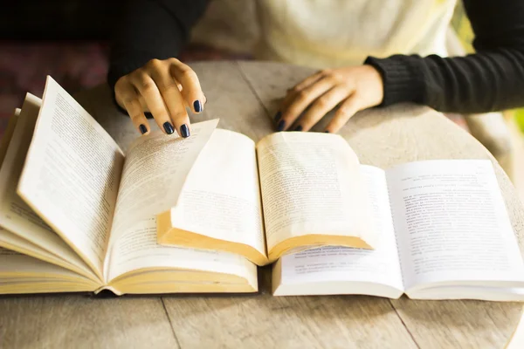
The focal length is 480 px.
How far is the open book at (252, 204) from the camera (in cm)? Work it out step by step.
Edges: (156, 218), (373, 226)
True size: about 28.3 cm
Apparent size = sqrt((373 - 156)^2 + (226 - 218)^2) = 217 px
Depth = focal length * true size / apparent size = 480 * 28.3 / 217 = 62.6 cm
